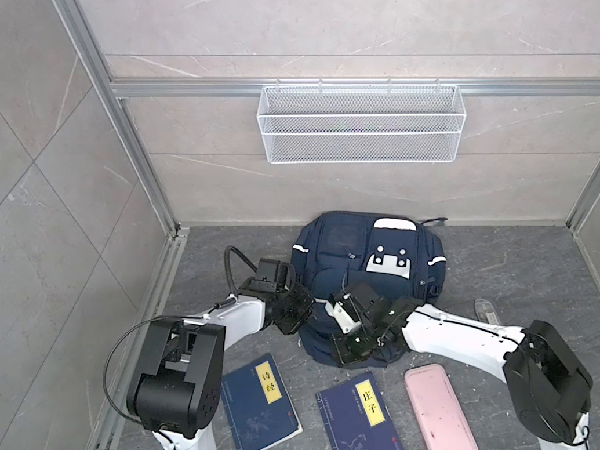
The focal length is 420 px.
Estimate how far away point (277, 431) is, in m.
0.850
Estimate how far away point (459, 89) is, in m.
0.913
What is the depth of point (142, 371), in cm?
51.4
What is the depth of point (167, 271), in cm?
115.5
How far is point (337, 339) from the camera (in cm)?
80.6
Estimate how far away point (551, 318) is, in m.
1.037
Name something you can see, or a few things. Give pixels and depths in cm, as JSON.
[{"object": "white wire mesh basket", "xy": [364, 129], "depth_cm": 90.1}]
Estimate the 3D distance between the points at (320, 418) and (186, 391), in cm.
43.1
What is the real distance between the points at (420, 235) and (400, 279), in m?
0.154
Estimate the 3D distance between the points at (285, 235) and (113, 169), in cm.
44.6
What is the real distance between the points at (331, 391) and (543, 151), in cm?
79.5
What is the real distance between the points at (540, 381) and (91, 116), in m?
0.993
